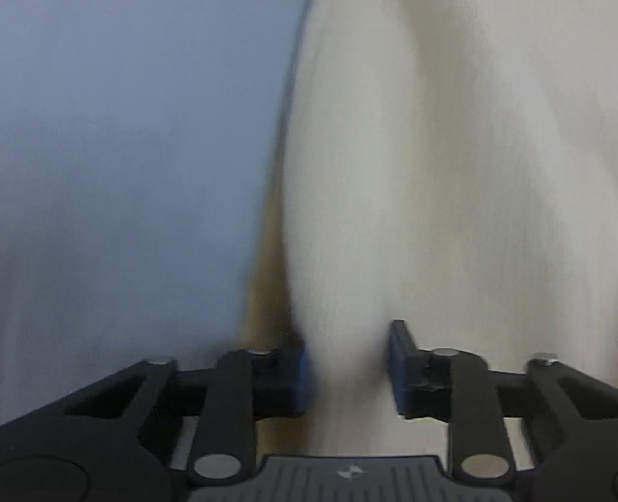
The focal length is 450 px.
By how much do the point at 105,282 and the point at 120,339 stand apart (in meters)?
0.018

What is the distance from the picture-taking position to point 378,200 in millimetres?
165

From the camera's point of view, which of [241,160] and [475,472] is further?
[241,160]

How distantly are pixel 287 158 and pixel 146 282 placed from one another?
0.067 m

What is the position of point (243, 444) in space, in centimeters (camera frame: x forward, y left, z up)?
(7.0, 1.1, -3.2)

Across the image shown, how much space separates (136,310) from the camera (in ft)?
0.443

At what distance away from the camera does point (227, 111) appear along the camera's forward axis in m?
0.157

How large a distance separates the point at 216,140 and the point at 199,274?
4.6 centimetres

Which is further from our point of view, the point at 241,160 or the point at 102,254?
the point at 241,160

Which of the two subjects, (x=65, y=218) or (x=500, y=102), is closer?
(x=65, y=218)

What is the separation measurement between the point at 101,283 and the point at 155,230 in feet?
0.080

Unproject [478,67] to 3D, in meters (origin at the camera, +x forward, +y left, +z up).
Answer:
(0.174, -0.071, 0.078)

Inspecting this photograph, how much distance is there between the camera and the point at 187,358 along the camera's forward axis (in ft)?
0.464

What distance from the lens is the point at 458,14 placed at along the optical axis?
17.4 cm

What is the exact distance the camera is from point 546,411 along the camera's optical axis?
2.94 inches

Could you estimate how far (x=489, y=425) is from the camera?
2.80 inches

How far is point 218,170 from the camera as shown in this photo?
153 millimetres
